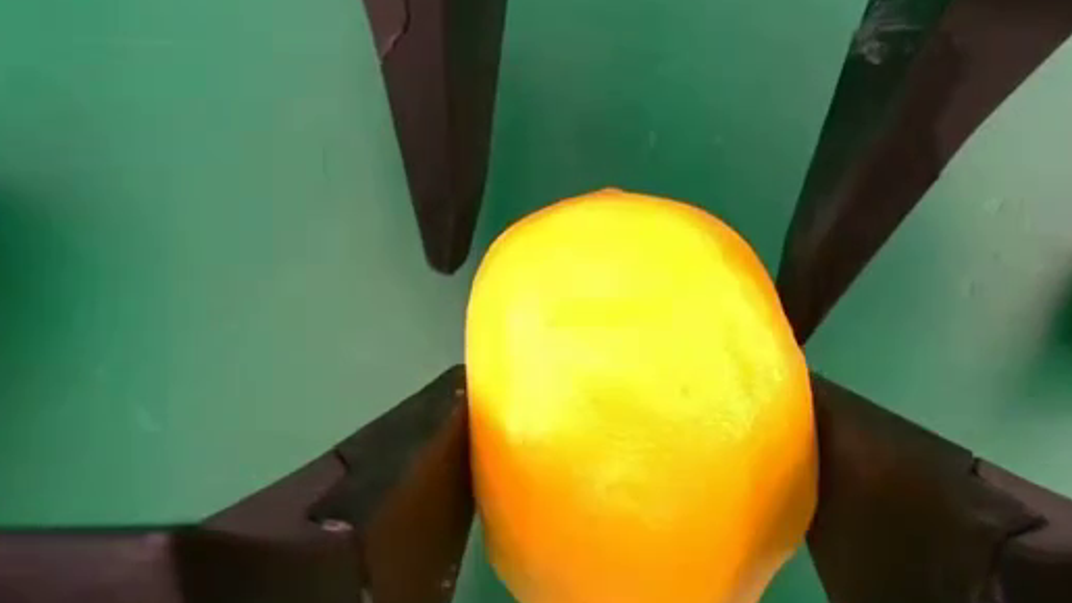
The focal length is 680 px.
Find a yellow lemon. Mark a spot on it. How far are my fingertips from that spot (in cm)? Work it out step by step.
Where the fingertips would meet: at (641, 397), depth ≈ 11.0 cm
Yellow lemon: at (644, 441), depth ≈ 7.9 cm
Ahead = object depth - fingertip depth = 7.9 - 11.0 = -3.1 cm
Right of the fingertips ≈ -0.2 cm
Down from the fingertips ≈ 0.0 cm
Distance = √(ahead² + right² + down²) = √((-3.1)² + (-0.2)² + 0.0²) = 3.1 cm
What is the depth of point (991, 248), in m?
0.14
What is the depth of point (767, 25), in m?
0.16
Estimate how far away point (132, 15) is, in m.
0.16
